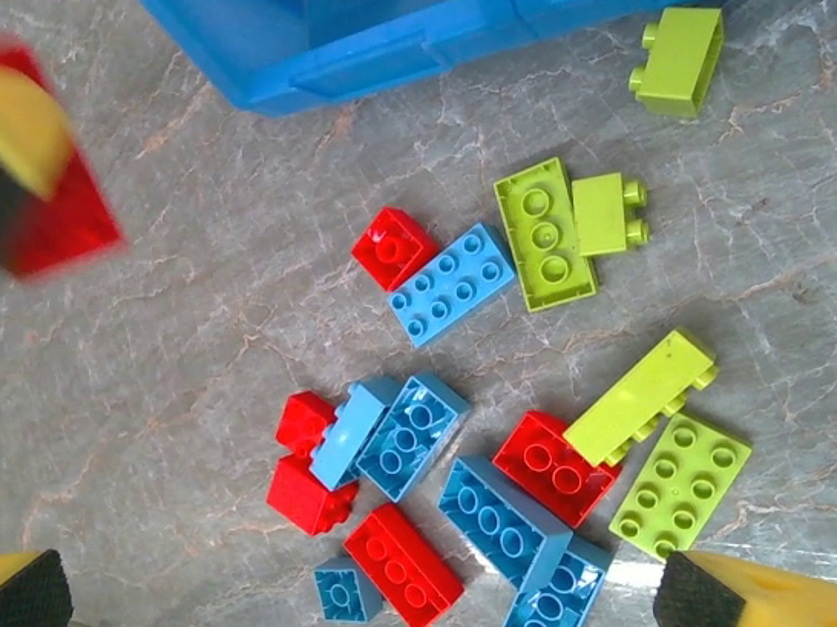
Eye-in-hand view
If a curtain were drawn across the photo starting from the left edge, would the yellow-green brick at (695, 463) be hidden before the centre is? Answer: no
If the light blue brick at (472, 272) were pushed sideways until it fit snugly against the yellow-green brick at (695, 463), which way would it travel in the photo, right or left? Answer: right
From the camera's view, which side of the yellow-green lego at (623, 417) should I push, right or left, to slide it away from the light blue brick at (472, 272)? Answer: left
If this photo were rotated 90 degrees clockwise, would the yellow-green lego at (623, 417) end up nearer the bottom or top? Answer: bottom
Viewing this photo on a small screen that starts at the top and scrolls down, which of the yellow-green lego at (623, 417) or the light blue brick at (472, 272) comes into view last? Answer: the yellow-green lego
